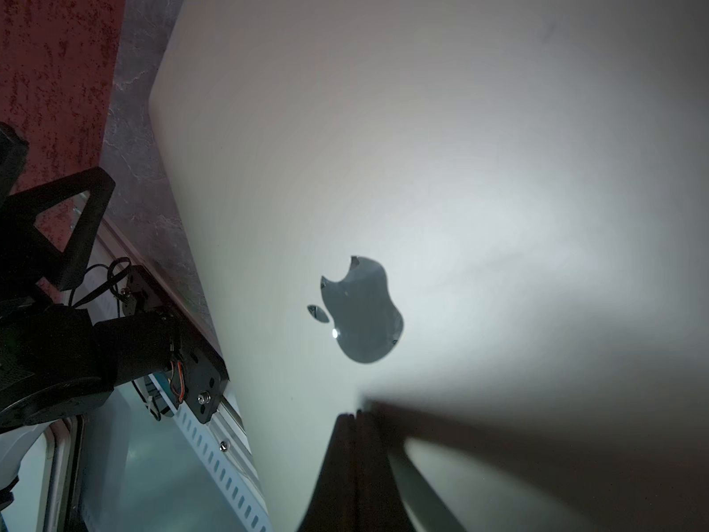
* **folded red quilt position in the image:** No folded red quilt visible
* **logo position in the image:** [362, 317]
